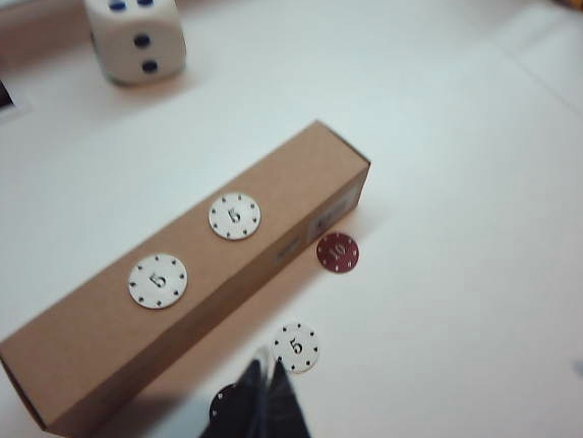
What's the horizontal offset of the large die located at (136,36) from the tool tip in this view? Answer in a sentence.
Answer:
The left/right gap between the gripper fingers and the large die located at (136,36) measures 158 millimeters left.
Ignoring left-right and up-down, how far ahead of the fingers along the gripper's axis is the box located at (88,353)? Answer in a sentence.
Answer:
Depth-wise, along the approach, the box located at (88,353) lies in front of the fingers by 141 millimeters.
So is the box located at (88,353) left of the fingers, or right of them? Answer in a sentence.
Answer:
Relative to the gripper, the box located at (88,353) is on the left.
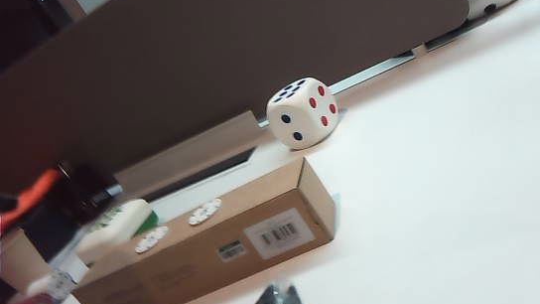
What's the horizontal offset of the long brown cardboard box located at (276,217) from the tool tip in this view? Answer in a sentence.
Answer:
The left/right gap between the gripper fingers and the long brown cardboard box located at (276,217) measures 41 millimeters left.
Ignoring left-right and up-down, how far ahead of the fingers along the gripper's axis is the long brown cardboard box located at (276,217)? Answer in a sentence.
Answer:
Depth-wise, along the approach, the long brown cardboard box located at (276,217) lies in front of the fingers by 253 millimeters.
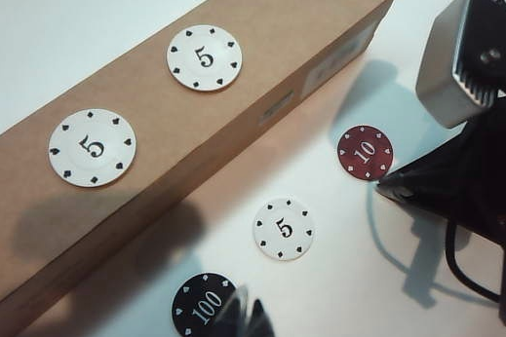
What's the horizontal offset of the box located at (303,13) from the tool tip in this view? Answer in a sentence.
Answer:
The left/right gap between the gripper fingers and the box located at (303,13) measures 17 millimeters right.
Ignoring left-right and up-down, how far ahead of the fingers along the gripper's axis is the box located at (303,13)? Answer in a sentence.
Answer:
Depth-wise, along the approach, the box located at (303,13) lies in front of the fingers by 190 millimeters.
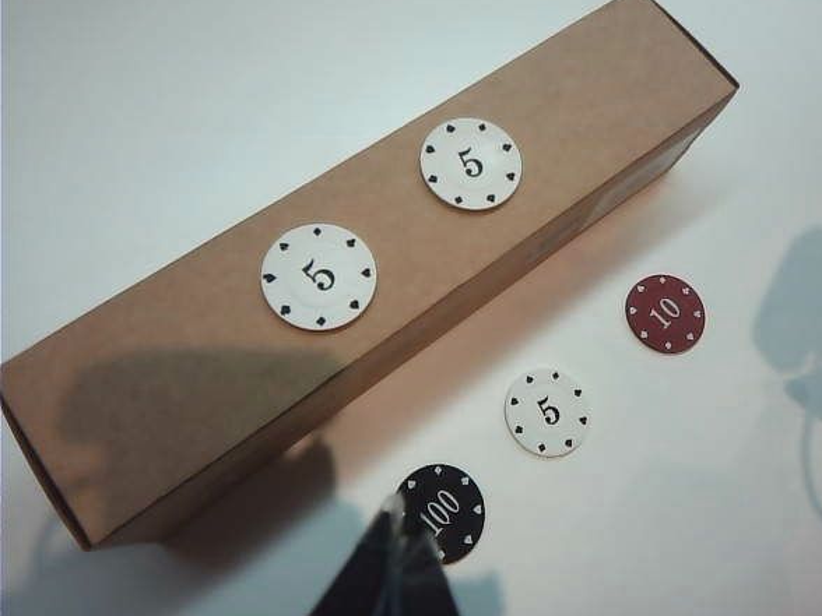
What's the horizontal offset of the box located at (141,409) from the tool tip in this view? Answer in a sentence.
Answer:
The left/right gap between the gripper fingers and the box located at (141,409) measures 90 millimeters left.
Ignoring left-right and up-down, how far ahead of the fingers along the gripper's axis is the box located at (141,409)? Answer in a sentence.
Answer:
Depth-wise, along the approach, the box located at (141,409) lies in front of the fingers by 89 millimeters.
